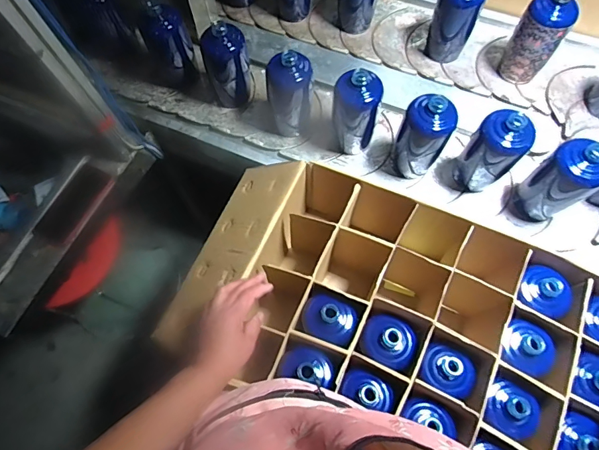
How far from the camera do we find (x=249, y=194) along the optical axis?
0.758 metres

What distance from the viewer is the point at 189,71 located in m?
0.854

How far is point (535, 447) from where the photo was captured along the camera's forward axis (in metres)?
0.578

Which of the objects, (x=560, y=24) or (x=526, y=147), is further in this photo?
(x=560, y=24)

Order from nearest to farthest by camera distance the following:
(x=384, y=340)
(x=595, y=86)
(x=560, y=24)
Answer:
(x=384, y=340) → (x=560, y=24) → (x=595, y=86)

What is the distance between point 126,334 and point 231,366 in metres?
1.053

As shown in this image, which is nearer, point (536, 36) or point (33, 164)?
point (536, 36)

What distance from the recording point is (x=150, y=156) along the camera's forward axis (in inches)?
35.33

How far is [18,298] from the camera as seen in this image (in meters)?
0.728

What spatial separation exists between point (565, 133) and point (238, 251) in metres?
0.675

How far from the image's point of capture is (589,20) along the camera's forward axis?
0.910 metres

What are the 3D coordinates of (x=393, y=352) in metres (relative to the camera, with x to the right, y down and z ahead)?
(0.129, 0.175, 0.606)

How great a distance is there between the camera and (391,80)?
2.852ft

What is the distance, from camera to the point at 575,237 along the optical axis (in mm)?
778

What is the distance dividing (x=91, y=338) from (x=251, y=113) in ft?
3.255

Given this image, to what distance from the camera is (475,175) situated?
781 millimetres

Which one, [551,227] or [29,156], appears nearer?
[551,227]

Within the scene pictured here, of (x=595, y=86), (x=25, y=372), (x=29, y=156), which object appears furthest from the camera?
(x=25, y=372)

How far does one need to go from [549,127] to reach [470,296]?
1.250ft

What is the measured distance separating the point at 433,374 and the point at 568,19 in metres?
0.648

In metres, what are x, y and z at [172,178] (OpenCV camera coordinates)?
(-0.363, -0.132, 1.180)

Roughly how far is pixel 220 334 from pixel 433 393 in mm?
301

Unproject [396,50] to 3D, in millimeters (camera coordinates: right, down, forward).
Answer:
(210, -380, 910)
